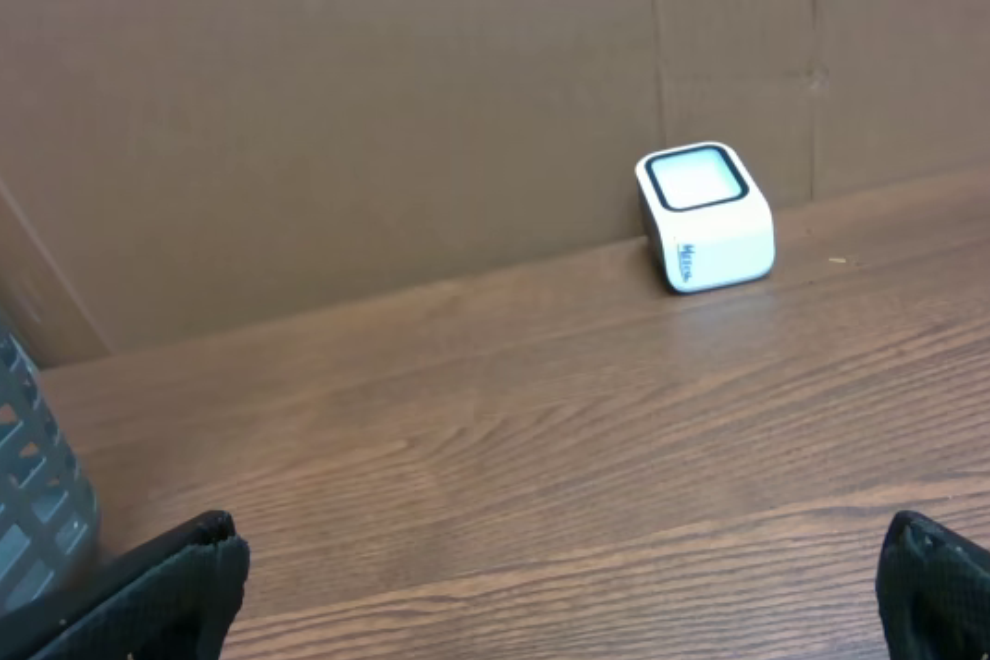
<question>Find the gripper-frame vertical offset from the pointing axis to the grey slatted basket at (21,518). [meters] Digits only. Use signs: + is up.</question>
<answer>-0.129</answer>
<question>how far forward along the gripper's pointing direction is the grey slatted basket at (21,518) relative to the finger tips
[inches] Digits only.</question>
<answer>5.6</answer>
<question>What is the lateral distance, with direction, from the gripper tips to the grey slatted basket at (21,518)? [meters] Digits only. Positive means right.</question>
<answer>-0.243</answer>
